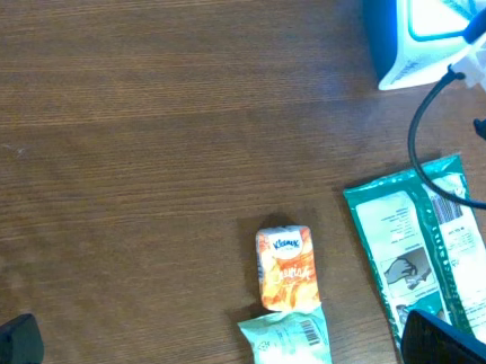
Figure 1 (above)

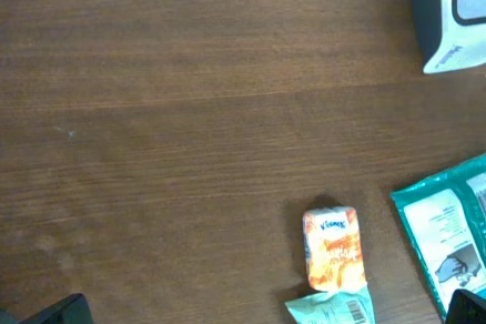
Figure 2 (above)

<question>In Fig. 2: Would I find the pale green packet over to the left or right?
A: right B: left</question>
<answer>A</answer>
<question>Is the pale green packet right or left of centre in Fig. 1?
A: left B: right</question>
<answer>B</answer>
